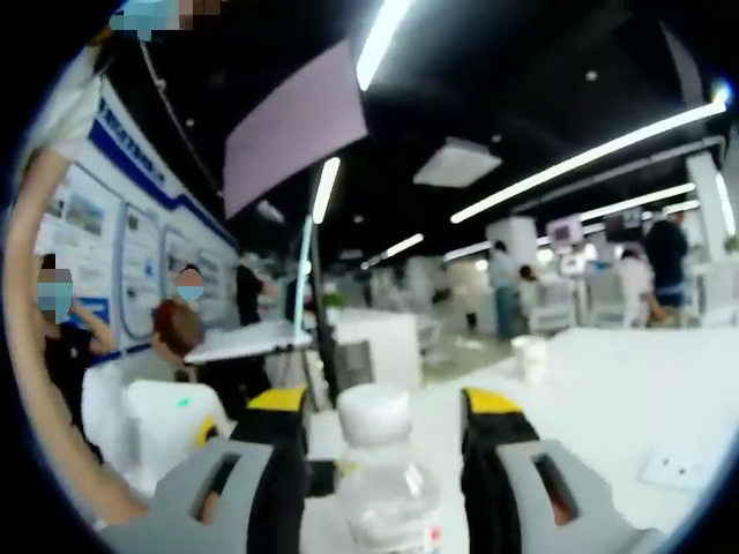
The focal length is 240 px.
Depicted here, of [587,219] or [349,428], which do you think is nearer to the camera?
[349,428]

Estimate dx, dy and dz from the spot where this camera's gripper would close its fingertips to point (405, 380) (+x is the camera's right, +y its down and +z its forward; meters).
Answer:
(0.187, 0.737, 1.735)

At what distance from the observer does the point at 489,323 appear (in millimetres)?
3612

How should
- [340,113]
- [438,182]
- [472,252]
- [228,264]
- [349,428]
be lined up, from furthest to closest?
[472,252]
[228,264]
[438,182]
[340,113]
[349,428]

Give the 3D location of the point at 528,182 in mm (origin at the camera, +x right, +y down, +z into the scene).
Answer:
(2406, -1623, 3269)

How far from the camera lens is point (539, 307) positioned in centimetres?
215.6

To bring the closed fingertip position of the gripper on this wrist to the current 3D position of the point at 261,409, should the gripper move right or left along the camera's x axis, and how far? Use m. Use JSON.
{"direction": "left", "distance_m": 0.061}

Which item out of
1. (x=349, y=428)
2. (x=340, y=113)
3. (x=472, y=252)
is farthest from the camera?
(x=472, y=252)

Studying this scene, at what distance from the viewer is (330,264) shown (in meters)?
5.09

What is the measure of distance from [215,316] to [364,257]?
318.4 cm

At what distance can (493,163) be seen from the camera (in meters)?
2.73

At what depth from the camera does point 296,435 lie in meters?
0.07

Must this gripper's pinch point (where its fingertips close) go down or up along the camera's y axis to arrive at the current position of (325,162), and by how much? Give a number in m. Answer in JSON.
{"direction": "up", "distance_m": 0.314}

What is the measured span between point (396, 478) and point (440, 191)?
4349 millimetres

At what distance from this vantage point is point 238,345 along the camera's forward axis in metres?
0.43

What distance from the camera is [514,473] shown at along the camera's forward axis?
1.78 inches

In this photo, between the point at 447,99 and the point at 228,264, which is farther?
the point at 228,264

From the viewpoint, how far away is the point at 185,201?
2417 millimetres

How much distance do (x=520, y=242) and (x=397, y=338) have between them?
3399 millimetres

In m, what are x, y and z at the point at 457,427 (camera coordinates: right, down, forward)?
(0.118, 0.224, 0.317)

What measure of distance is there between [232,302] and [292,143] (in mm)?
4193

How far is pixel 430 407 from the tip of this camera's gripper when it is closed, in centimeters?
33.9

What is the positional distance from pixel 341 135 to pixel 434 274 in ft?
14.43

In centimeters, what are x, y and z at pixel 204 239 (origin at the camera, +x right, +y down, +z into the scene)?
(-269.2, -64.9, 301.1)

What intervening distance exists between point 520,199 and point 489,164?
1.84 metres

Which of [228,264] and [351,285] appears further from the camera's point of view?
[351,285]

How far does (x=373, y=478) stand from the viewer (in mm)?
83
